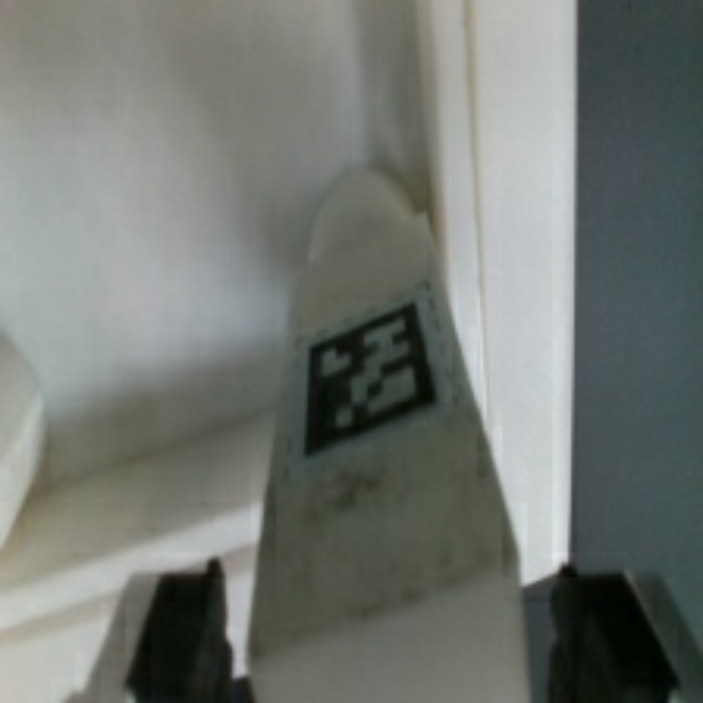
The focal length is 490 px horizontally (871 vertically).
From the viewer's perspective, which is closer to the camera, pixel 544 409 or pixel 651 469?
pixel 544 409

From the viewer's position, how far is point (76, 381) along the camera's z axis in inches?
5.76

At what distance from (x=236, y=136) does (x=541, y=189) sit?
76 mm

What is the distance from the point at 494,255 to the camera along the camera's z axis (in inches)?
4.41

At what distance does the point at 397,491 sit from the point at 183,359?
0.318ft

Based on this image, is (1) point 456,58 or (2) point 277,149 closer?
(1) point 456,58

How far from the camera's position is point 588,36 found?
0.421 ft

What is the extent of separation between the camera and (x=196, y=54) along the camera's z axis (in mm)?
125

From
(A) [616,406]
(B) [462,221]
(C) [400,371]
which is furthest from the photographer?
(A) [616,406]

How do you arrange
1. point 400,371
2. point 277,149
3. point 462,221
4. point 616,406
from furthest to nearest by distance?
point 616,406, point 277,149, point 462,221, point 400,371

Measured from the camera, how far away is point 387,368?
0.08 m

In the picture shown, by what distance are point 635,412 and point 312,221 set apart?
108mm

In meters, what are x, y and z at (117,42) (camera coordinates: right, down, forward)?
(-0.059, -0.042, 0.123)

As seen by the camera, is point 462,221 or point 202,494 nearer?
point 462,221

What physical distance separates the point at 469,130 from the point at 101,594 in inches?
4.61

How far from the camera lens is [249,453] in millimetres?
144

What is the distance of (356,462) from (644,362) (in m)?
0.12

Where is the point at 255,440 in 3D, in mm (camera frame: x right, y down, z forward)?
(-30, 16, 146)

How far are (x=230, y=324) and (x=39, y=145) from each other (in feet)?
0.18

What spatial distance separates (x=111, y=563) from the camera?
0.13m

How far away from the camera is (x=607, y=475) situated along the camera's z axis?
0.538 feet

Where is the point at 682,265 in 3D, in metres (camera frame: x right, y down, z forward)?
(0.096, -0.013, 0.146)

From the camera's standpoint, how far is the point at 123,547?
0.13 meters
